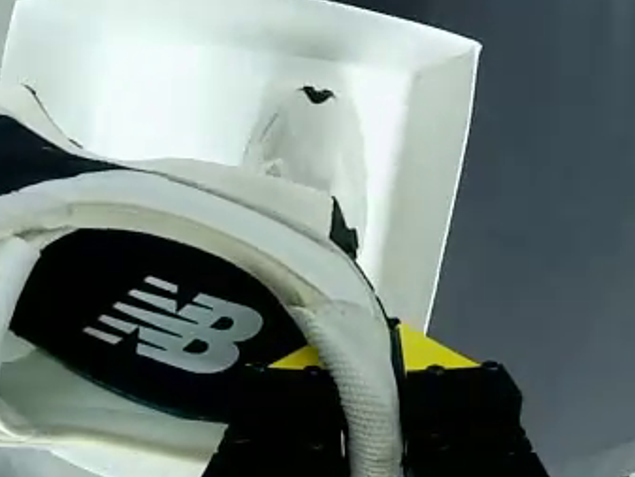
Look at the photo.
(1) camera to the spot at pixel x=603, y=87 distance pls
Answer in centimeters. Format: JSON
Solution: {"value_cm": 31}
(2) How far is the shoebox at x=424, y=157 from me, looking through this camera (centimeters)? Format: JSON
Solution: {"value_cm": 27}
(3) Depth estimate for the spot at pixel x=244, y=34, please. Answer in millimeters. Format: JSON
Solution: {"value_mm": 279}
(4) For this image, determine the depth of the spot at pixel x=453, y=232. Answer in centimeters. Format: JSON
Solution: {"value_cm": 36}
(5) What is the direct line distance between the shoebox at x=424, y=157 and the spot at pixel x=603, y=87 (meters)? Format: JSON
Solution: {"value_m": 0.25}
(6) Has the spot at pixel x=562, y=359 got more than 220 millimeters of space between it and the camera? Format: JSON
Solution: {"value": true}
